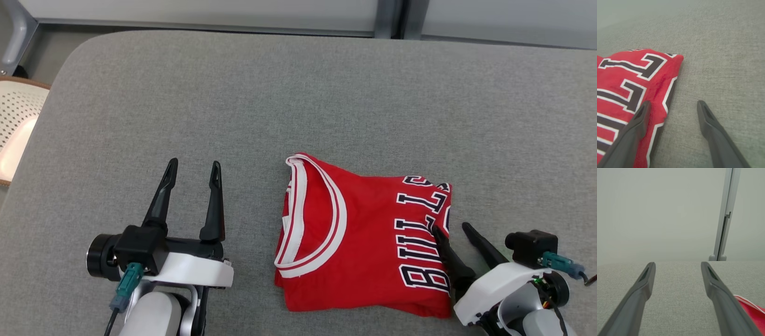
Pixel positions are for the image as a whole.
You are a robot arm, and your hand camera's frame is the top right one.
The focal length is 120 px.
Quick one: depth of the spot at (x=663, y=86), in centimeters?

10.7 cm

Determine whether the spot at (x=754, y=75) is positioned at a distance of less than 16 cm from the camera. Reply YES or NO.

YES

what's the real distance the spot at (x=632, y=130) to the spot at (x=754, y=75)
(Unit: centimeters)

10.7 cm

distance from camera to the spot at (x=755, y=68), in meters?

0.108 m

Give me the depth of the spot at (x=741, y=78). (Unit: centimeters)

10.5 cm

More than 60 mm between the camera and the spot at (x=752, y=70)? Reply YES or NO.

YES

